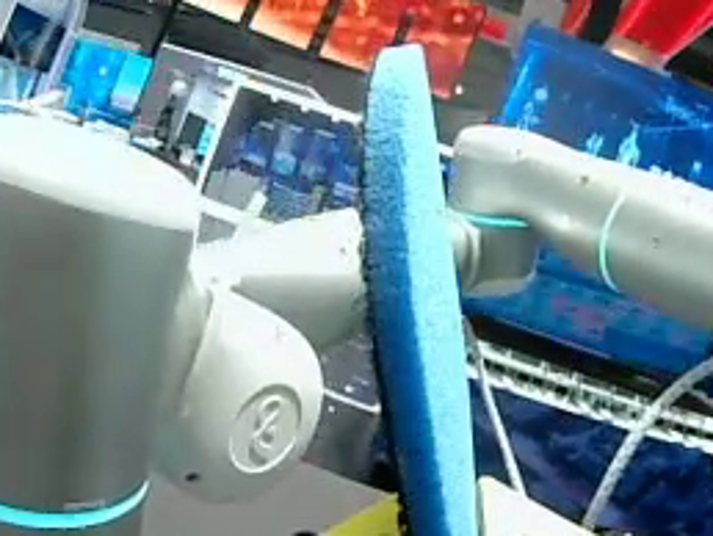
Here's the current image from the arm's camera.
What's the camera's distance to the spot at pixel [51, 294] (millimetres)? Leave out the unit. 144
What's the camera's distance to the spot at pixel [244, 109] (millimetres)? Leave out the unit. 6423
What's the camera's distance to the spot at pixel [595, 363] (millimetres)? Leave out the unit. 2296
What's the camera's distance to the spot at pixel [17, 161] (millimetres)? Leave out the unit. 140
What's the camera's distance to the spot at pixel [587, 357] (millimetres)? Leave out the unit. 2304
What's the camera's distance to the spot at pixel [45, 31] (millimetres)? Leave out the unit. 5056
